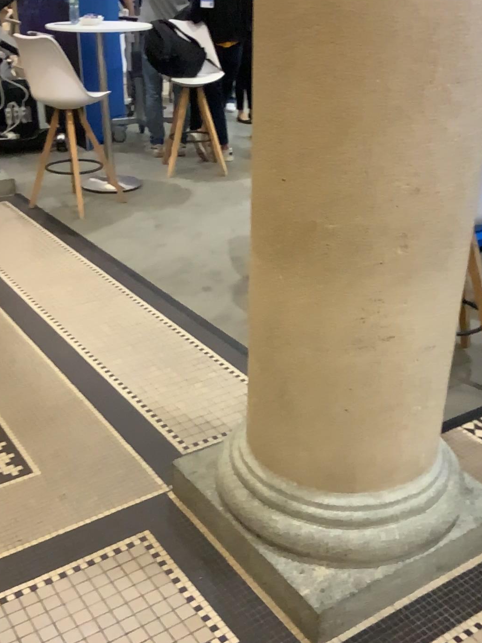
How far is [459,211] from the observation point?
5.37ft

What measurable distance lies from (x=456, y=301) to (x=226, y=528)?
0.88 metres

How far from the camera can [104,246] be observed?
435 centimetres

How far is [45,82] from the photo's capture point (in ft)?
15.0

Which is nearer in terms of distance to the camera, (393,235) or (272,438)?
(393,235)

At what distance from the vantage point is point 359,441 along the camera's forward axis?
1.80m

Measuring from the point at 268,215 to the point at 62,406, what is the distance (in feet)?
4.56

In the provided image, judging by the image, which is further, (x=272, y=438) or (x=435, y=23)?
(x=272, y=438)

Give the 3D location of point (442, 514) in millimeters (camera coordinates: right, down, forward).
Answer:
(535, 512, 1952)

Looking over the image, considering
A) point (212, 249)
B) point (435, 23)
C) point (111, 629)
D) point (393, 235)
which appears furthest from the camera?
point (212, 249)

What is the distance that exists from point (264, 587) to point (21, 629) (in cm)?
61

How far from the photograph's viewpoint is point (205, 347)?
3188 mm

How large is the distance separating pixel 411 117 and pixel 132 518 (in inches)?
54.3

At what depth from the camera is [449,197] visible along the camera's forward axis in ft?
5.21

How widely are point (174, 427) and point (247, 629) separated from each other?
0.93 meters

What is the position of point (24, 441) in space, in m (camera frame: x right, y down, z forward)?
(-0.74, 0.41, 2.54)

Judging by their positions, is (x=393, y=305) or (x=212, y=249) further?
(x=212, y=249)

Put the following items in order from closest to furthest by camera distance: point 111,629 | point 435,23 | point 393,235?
1. point 435,23
2. point 393,235
3. point 111,629

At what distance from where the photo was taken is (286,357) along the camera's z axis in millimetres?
1790

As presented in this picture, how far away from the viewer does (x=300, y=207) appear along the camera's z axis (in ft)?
5.30

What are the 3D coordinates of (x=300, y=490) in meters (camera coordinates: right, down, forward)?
(0.15, 0.43, 1.90)

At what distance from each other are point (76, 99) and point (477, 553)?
3.67m

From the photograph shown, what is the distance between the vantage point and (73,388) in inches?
113
